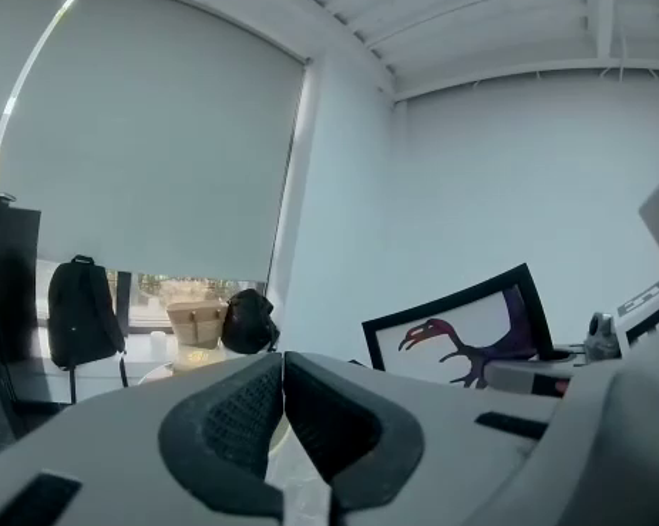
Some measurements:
additional distance the point at 403,206 beyond the point at 252,117	0.83m
the point at 376,128 distance from lens	1.86m
viewer distance to the point at 172,83	0.80m
3D distance between the point at 360,285 and the point at 403,206	0.85m
the point at 360,285 or the point at 209,54 nearer camera	the point at 209,54
